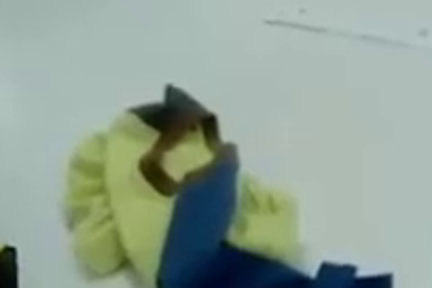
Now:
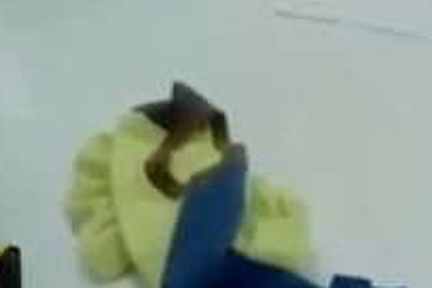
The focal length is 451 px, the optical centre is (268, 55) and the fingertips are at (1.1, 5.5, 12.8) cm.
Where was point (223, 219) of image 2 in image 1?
[215, 214]
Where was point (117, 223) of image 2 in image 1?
[113, 219]
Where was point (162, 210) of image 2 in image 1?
[156, 207]
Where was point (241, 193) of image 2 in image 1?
[232, 191]
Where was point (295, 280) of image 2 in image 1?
[284, 270]
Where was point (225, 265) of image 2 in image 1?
[218, 258]
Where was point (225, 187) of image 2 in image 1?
[217, 185]
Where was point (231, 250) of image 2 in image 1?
[224, 243]
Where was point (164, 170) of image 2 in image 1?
[158, 168]
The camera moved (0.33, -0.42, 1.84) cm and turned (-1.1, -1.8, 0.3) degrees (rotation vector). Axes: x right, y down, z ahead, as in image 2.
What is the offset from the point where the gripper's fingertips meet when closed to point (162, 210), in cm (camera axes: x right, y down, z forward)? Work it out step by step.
Match in image 1: (156, 207)
Lens distortion: noticeable, but triangulation still works here
Without the rotation = (156, 207) rotated by (1.1, 1.8, -0.3) degrees = (172, 197)
Parallax in y = 197 − 210 = -13 px
Pixels from centre = 197 − 55 = 142 px
Depth = (focal length × move down − pixels from centre × move ahead) / parallax = (451 × (-0.42) − 142 × 1.84) / (-13) = (-189.42 − 261.28) / (-13) = -450.7 / (-13) = 34.7 cm
Right of the camera ≈ -8.7 cm
Down from the camera ≈ 12.7 cm
From the fingertips = (right, down, depth) − fingertips = (-8.7, 12.7, 34.7) − (1.1, 5.5, 12.8) = (-9.8, 7.2, 21.9) cm
Between the fingers? no
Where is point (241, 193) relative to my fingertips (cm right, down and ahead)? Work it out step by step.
Match in image 1: (232, 191)
Lens distortion: too large to triangulate
Depth ≈ 30.3 cm
Right of the camera ≈ -1.9 cm
Down from the camera ≈ 9.7 cm
From the fingertips = (right, down, depth) − fingertips = (-1.9, 9.7, 30.3) − (1.1, 5.5, 12.8) = (-3.0, 4.2, 17.5) cm
Between the fingers? no
